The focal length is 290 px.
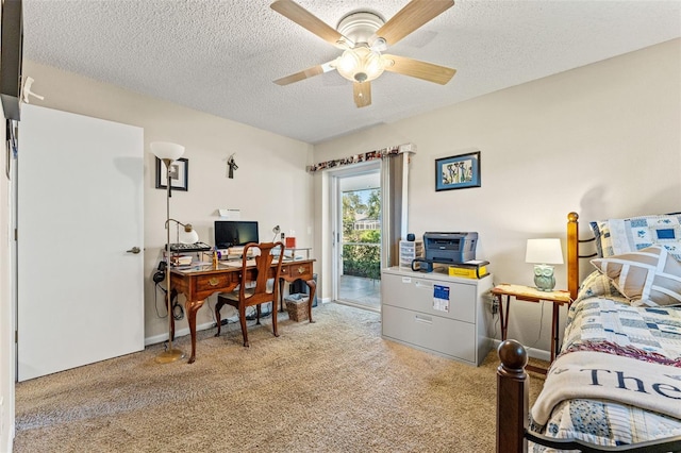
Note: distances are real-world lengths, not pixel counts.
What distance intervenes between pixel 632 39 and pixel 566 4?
2.46ft

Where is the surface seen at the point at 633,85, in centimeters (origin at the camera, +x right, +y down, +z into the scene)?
(213, -102, 210)

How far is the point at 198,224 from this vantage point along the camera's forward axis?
3.18m

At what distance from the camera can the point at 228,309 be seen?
3336 mm

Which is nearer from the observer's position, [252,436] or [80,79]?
[252,436]

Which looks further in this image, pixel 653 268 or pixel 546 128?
pixel 546 128

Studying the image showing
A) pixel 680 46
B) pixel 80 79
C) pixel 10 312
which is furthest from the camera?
pixel 80 79

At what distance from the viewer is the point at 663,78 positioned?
6.58ft

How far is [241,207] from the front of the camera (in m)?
3.56

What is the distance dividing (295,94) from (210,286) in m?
1.95

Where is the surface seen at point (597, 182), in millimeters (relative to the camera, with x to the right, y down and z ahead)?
(1979, -340, 2230)

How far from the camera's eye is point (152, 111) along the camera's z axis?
112 inches

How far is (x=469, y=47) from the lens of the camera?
81.1 inches

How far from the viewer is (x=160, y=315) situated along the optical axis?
287 centimetres

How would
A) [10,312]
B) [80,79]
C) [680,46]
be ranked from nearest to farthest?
[10,312] → [680,46] → [80,79]

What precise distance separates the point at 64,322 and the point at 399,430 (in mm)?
2565

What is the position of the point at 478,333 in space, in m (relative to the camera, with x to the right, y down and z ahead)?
(1.11, 0.86, 2.33)

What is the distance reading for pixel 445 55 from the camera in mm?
2162

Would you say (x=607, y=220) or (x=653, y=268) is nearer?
(x=653, y=268)

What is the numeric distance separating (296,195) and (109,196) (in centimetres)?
220

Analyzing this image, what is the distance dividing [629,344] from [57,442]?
261cm

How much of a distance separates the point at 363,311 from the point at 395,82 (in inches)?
107

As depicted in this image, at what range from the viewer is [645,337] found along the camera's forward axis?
3.54ft
